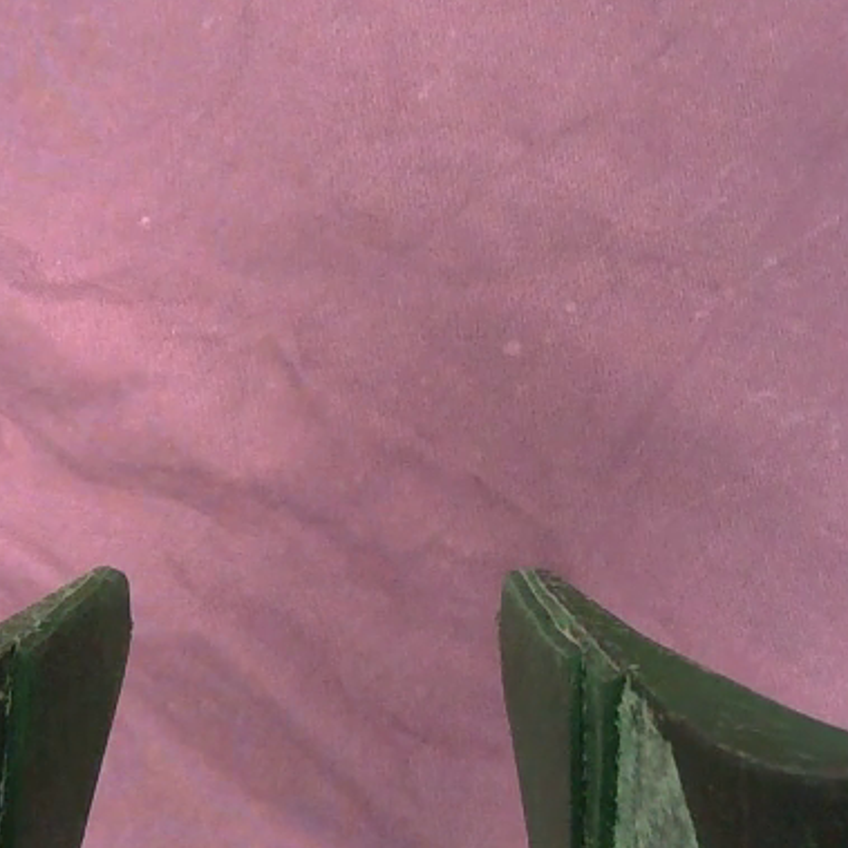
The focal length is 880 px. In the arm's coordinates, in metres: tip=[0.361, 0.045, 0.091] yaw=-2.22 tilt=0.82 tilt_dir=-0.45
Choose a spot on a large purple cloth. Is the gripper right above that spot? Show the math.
Large purple cloth: at (321, 285)
Spot straight below the gripper: (378, 529)
Offset right in the picture ~ -0.014 m
Offset up in the picture ~ 0.060 m
Picture right, in the arm's axes = (cos(yaw), sin(yaw)) = (cos(-2.22), sin(-2.22)) = (-0.605, -0.797)
Picture up, in the arm's axes = (-sin(yaw), cos(yaw)) = (0.797, -0.605)
Move = offset right * picture right + offset up * picture up = -0.014 * (-0.605, -0.797) + 0.060 * (0.797, -0.605) = (0.056, -0.025) m
Goal = tip + move = (0.361, 0.045) + (0.056, -0.025) = (0.417, 0.020) m
Distance to move = sqrt(0.056**2 + (-0.025)**2) = 0.061 m
Lined up (within 0.02 m)? 0.061 >= 0.02, so no
